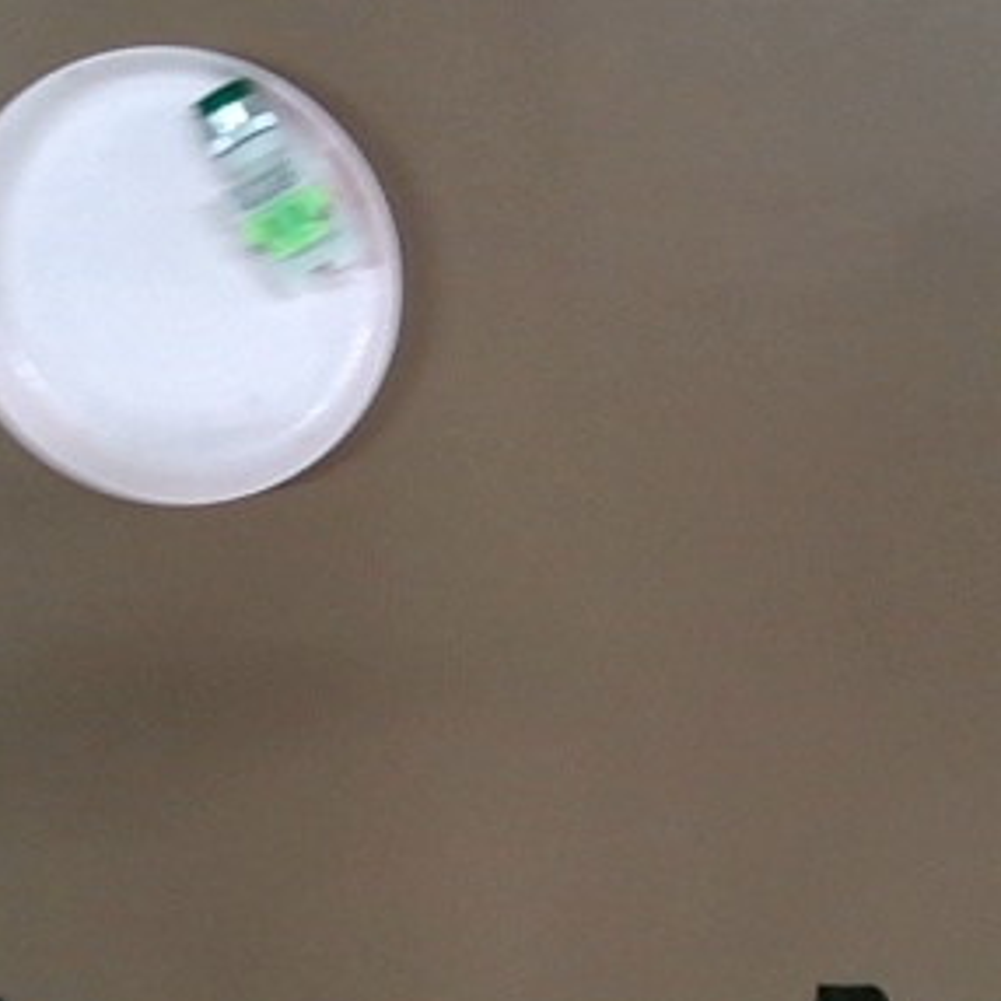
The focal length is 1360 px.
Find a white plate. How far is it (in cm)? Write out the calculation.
Position in the image: (127, 337)
Edges: (171, 47), (171, 502)
Apparent span = 502 - 47 = 455 px
Actual span ≈ 18.5 cm
Distance = focal length * actual span / apparent span = 1360 * 18.5 / 455 = 55.3 cm
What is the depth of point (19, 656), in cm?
61.2
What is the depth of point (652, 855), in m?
0.634
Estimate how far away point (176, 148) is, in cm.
55.1
